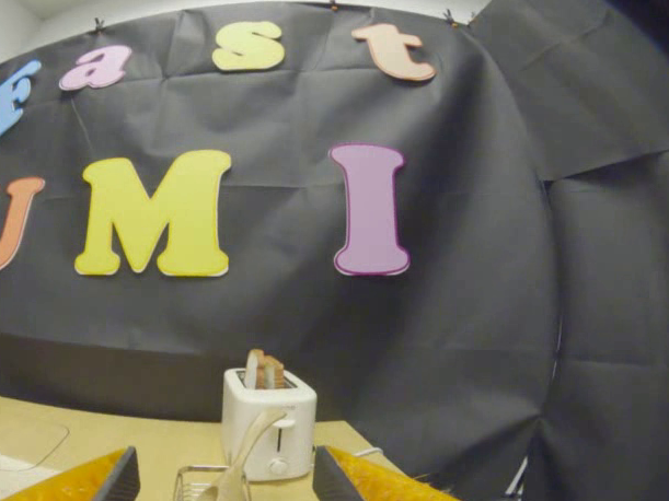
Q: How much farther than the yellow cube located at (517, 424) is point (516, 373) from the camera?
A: not in view
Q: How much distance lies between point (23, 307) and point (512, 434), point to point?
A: about 115 cm
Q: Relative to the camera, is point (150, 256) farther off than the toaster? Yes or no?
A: yes
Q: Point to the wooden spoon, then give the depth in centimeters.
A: (240, 464), 29 cm
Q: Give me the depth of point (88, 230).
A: about 66 cm
